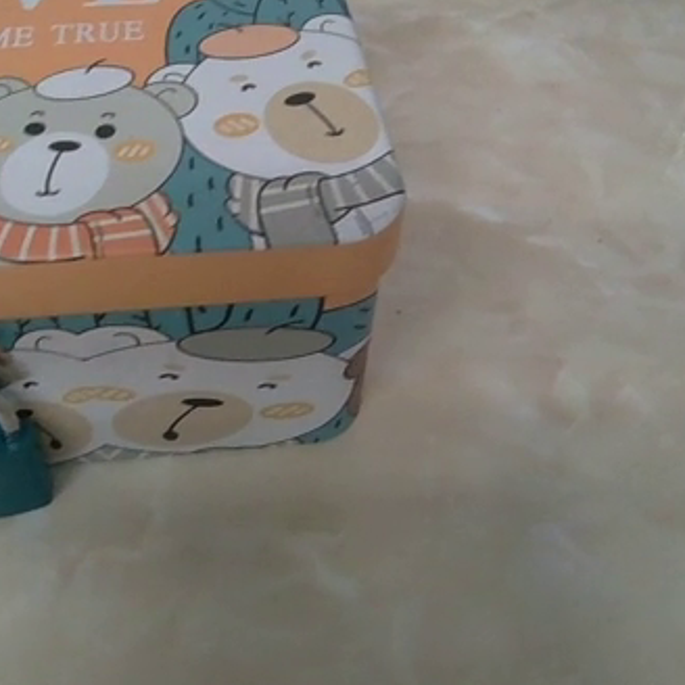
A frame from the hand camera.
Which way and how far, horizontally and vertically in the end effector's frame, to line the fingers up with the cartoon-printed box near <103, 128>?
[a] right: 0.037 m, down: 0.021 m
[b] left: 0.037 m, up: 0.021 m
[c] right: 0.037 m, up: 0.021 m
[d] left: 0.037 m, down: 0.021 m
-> [b]
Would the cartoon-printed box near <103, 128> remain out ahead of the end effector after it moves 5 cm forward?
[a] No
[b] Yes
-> [b]
